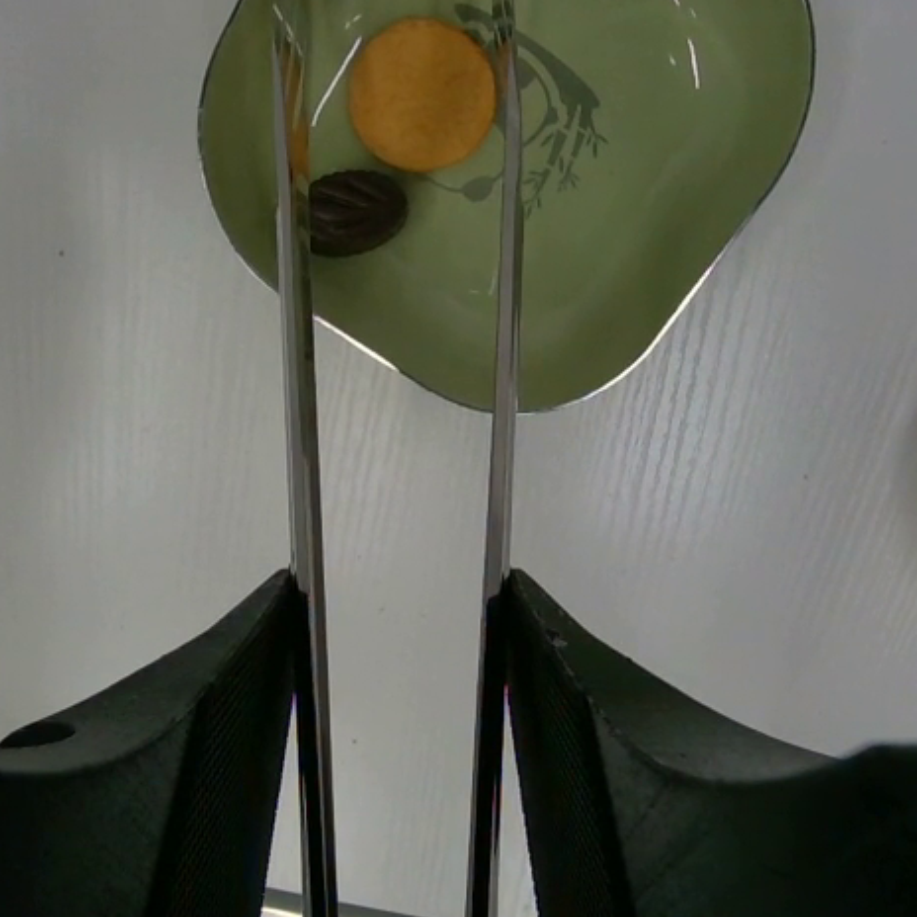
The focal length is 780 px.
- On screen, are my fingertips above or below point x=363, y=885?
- above
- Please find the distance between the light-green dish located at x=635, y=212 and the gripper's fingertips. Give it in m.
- 0.150 m
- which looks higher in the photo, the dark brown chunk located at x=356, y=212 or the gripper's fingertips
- the dark brown chunk located at x=356, y=212
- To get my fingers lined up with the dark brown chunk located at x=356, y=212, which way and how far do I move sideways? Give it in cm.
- 1.4 cm to the left
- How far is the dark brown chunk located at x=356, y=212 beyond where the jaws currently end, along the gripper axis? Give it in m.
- 0.127 m
